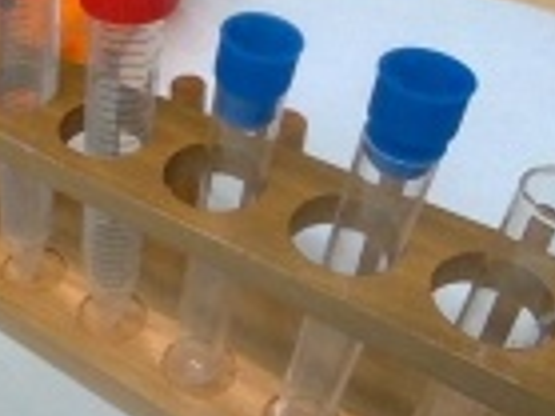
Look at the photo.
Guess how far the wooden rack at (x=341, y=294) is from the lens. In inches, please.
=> roughly 6.8 in
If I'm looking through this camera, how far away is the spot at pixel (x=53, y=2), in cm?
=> roughly 18.6 cm
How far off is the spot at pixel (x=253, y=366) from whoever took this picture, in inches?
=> roughly 9.6 in
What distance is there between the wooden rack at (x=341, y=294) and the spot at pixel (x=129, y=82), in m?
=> roughly 0.062 m
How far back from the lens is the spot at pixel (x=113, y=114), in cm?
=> roughly 19.1 cm
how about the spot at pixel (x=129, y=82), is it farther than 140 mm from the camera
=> yep
